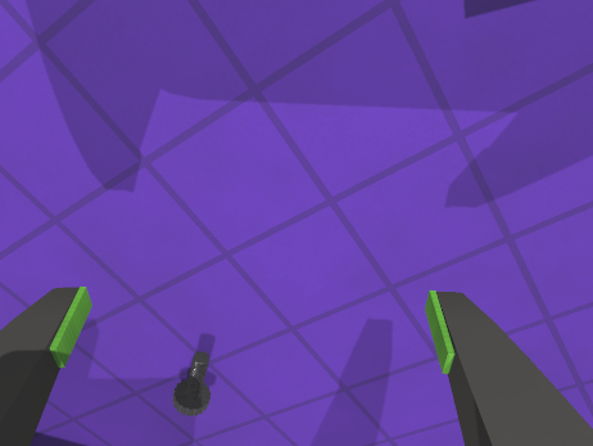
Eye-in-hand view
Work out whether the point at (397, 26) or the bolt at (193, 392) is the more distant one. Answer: bolt at (193, 392)
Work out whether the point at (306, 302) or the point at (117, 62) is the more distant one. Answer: point at (306, 302)
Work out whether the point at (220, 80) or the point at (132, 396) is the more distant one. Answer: point at (132, 396)
